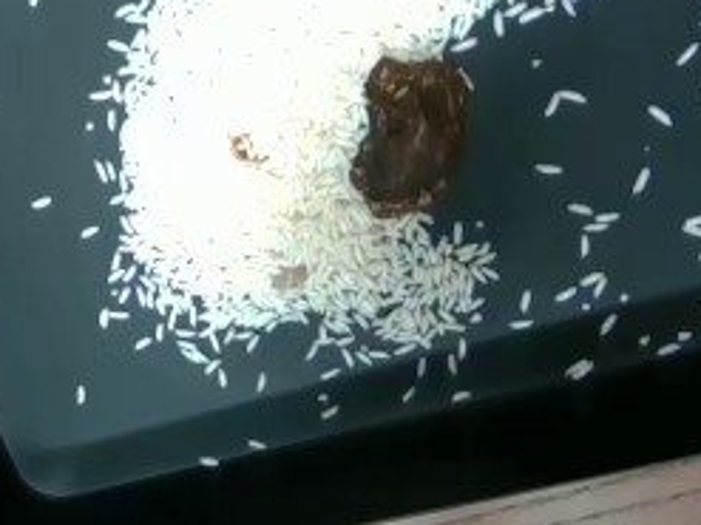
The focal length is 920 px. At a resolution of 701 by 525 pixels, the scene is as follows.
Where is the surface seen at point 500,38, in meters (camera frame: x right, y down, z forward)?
(0.038, -0.059, 0.259)

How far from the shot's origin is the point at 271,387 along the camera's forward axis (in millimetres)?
291

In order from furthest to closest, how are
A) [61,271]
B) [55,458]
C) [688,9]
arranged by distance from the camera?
[55,458] > [61,271] > [688,9]

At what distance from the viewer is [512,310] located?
28.2cm

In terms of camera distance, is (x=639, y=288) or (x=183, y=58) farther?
(x=639, y=288)

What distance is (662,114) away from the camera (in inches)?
10.46

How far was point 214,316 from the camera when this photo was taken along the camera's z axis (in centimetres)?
28.3

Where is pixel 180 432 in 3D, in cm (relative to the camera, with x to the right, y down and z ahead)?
(-5.6, 5.6, 29.7)

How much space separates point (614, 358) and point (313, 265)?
0.09 metres

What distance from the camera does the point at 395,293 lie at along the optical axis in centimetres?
28.0

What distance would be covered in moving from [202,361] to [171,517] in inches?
2.17

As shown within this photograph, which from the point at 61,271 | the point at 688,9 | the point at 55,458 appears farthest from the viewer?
the point at 55,458

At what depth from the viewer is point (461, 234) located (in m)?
0.28

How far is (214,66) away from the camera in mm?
260

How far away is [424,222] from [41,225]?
11.5 centimetres

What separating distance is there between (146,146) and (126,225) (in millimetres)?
25

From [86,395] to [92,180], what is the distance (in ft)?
0.24

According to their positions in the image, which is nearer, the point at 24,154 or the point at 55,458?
the point at 24,154

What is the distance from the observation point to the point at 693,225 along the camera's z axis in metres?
0.28

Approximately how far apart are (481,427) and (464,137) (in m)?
0.09

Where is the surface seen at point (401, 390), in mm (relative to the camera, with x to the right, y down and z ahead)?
(14, 40, 290)

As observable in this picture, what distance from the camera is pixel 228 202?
0.27m
